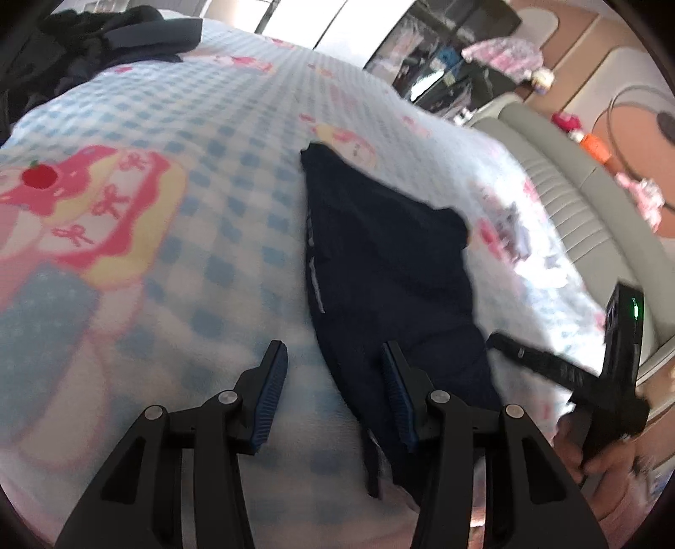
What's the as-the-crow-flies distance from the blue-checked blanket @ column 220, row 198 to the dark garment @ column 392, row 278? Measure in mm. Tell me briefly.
Around 129 millimeters.
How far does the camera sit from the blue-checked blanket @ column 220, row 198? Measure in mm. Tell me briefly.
Approximately 146 millimeters.
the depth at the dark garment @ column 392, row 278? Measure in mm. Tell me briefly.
The dark garment @ column 392, row 278 sits about 183 millimeters away.
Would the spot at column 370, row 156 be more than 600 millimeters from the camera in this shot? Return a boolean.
False
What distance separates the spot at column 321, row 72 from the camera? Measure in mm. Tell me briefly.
Its depth is about 647 millimeters.
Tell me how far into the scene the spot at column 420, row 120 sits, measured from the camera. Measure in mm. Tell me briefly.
Close to 851 millimeters.
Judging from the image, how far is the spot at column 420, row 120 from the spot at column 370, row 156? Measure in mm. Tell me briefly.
Straight line: 748 millimeters.
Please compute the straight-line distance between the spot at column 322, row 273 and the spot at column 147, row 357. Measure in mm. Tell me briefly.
That's roughly 103 millimeters.
